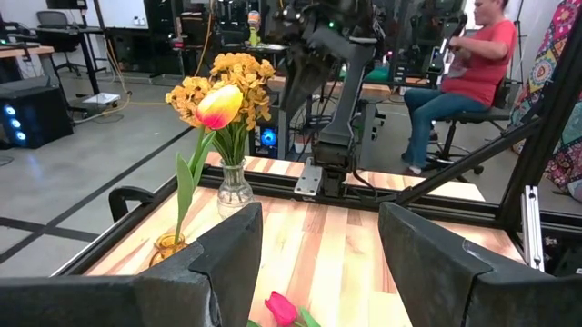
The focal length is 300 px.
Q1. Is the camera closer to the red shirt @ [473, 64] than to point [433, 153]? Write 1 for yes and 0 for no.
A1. 1

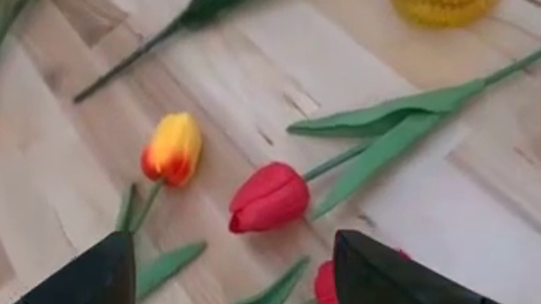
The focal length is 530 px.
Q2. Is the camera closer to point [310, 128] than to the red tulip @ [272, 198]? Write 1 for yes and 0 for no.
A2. 0

